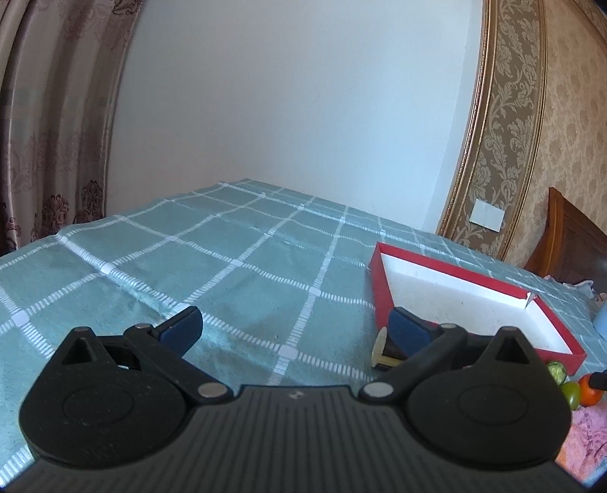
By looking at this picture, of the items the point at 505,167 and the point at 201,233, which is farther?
the point at 505,167

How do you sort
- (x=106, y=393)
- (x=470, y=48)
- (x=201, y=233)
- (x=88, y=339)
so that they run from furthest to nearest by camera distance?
1. (x=470, y=48)
2. (x=201, y=233)
3. (x=88, y=339)
4. (x=106, y=393)

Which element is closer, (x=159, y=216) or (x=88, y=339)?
(x=88, y=339)

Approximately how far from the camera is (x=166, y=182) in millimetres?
875

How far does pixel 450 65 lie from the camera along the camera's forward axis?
0.762 m

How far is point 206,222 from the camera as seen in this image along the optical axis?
1.246 feet

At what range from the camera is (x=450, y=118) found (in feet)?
2.740

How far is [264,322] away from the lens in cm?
21.7

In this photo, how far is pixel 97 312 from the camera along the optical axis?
16.4cm

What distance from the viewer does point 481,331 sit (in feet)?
0.885

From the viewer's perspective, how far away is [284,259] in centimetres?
33.7

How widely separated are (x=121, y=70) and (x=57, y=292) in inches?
36.38

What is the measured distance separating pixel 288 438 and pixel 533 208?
54.71 inches

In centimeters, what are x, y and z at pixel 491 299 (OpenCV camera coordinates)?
(30.7, 9.2, 36.1)

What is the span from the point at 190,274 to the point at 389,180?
81.2 cm

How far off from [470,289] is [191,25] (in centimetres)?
105.4

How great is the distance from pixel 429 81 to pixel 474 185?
0.395m

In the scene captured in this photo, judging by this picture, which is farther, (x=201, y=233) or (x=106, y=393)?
(x=201, y=233)

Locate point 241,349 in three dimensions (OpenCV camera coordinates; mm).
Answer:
(-37, 75, 182)

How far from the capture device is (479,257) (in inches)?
24.20

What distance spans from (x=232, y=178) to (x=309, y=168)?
248 millimetres

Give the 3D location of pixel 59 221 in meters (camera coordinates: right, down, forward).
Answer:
(-0.754, -0.061, 0.665)

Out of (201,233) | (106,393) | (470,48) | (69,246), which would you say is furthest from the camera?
(470,48)
